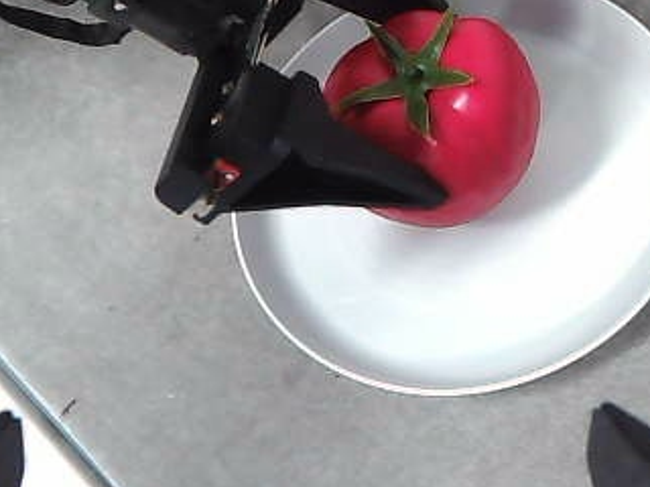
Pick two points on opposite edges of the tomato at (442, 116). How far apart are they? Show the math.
Real size ≈ 7.7 cm
Opposite edges: (398, 17), (486, 212)
Size in the image = sqrt((486 - 398)^2 + (212 - 17)^2) = 214 px
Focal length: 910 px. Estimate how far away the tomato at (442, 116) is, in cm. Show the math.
Depth = focal length * real size / size in the image = 910 * 7.7 / 214 = 32.7 cm
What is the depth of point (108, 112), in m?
0.459
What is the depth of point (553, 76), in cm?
37.8
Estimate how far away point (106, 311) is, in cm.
41.2
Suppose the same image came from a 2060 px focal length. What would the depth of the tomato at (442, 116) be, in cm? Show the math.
Depth = focal length * real size / size in the image = 2060 * 7.7 / 214 = 74.1 cm
